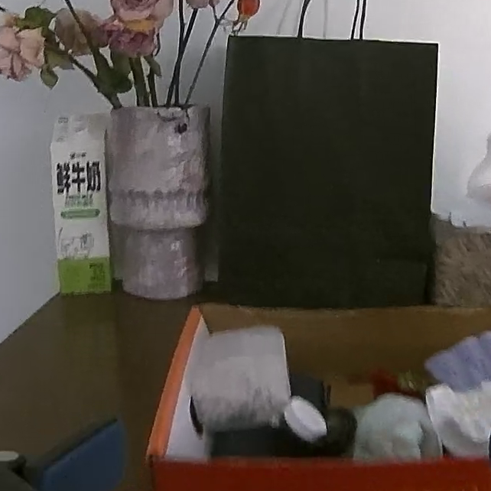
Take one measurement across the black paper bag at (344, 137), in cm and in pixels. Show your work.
Physical size ≈ 25.3 cm
Opposite edges: (220, 134), (433, 140)
Size in the image = √((433 − 220)² + (140 − 134)²) = 213 px
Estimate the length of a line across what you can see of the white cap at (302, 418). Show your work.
Physical size ≈ 3.2 cm
Opposite edges: (286, 403), (323, 437)
Size in the image = √((323 − 286)² + (437 − 403)²) = 50 px
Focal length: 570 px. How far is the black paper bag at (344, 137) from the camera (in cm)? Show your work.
Distance = focal length × physical size ÷ size in the image = 570 × 25.3 ÷ 213 = 67.7 cm
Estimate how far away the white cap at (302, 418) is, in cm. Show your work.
Distance = focal length × physical size ÷ size in the image = 570 × 3.2 ÷ 50 = 36.5 cm
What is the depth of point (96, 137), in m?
0.682
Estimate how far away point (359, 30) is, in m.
0.720
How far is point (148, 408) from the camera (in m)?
0.465
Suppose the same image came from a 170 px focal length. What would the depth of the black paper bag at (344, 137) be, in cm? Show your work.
Distance = focal length × physical size ÷ size in the image = 170 × 25.3 ÷ 213 = 20.2 cm
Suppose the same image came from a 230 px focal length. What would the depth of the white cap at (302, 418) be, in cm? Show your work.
Distance = focal length × physical size ÷ size in the image = 230 × 3.2 ÷ 50 = 14.7 cm
